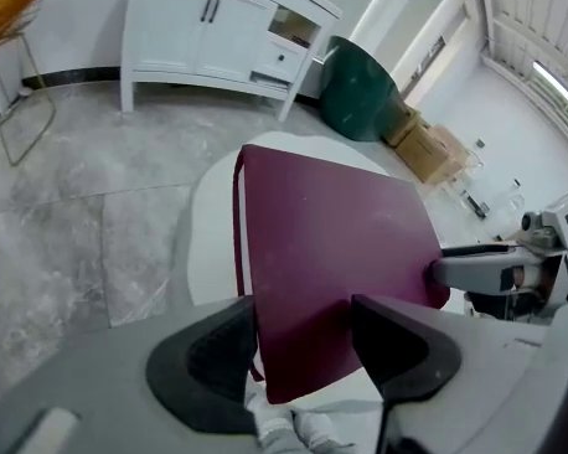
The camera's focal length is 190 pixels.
[request] Checking: how far is the green tub near 356,91 from the spot at pixel 266,138?
A: 316mm
B: 1958mm
C: 1066mm
D: 580mm
[reply] C
[request] Which is at less depth: the cover near 326,252 or the green tub near 356,91?
A: the cover
B: the green tub
[reply] A
[request] Not the pixel distance, the real one: how far is the cover near 326,252 from the spot at pixel 428,75?
A: 3672mm
B: 2443mm
C: 1625mm
[reply] A
[request] Assess if the spot at pixel 447,184 is at a larger distance from the camera than the spot at pixel 237,106.
A: No
B: Yes
[reply] B
[request] Tell me how far it is between the spot at pixel 351,228 and the spot at pixel 447,184.
A: 2002mm
B: 3613mm
[reply] B
[request] Please give distance of the spot at pixel 200,165 from the spot at pixel 325,297.
A: 1385mm
B: 731mm
[reply] B
